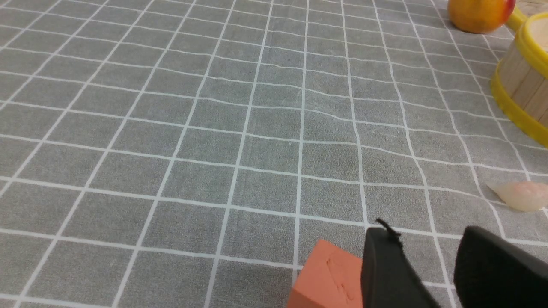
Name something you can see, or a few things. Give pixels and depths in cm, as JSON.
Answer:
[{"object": "pink dumpling", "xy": [519, 195], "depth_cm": 31.5}, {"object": "orange block", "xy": [330, 278], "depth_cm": 19.9}]

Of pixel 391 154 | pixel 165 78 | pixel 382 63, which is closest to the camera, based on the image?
pixel 391 154

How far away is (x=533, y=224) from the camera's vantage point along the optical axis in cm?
29.3

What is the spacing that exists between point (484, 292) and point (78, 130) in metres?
0.303

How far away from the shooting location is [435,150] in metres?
0.344

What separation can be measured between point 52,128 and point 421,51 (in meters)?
0.417

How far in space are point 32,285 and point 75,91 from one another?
0.191m

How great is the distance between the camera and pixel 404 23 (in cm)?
54.7

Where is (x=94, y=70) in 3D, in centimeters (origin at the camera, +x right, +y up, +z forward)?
(-17.6, 8.6, 37.4)

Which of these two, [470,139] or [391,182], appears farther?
[470,139]

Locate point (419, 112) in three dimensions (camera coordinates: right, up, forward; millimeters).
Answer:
(142, 47, 387)

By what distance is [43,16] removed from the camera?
0.440 metres

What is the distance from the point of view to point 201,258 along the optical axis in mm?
238

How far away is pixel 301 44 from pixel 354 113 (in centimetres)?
13.7

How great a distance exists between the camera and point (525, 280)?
89 mm

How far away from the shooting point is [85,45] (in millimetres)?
405

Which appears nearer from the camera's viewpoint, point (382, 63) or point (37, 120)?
point (37, 120)

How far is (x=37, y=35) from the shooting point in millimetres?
408
